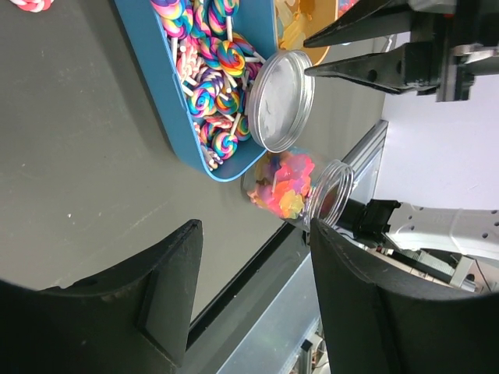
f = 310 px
The arm's lateral step to align the jaws with the metal lid is 0.022 meters to the right.
The distance from the camera to the blue tray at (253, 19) is 0.235 meters.
Depth-wise, along the approach, the metal lid lies in front of the fingers by 0.149 meters.
